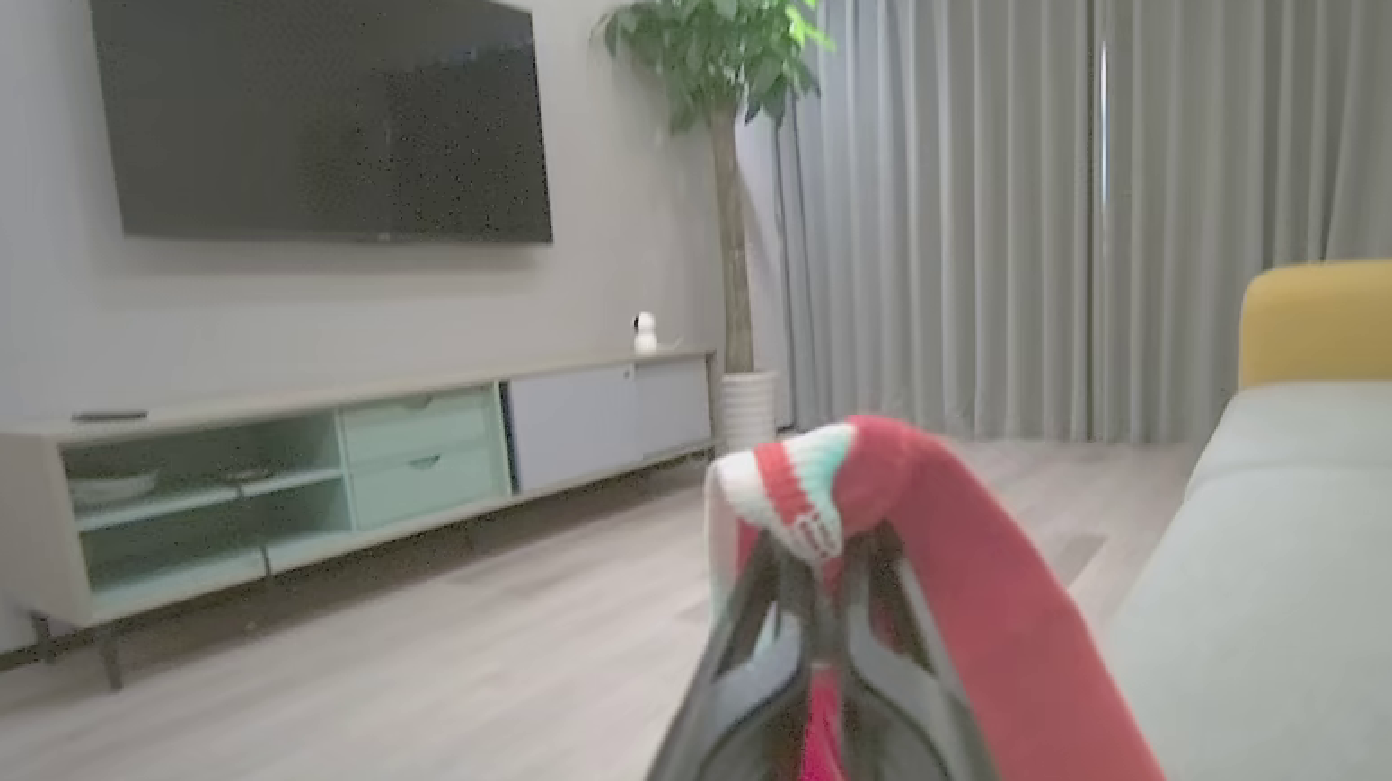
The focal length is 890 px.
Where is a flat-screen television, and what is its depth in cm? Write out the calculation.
Location: (324, 110)
Edge pixels: (100, 58), (534, 65)
Size in the image = √((534 − 100)² + (65 − 58)²) = 434 px
True size ≈ 113.8 cm
Distance = focal length × true size / size in the image = 890 × 113.8 / 434 = 233.4 cm
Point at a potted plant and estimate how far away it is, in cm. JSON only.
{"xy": [715, 35], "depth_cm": 309.9}
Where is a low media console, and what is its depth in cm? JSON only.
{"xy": [300, 478], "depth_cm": 192.6}
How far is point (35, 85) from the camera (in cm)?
174.0
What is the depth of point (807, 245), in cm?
402.7
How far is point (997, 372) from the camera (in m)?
3.72
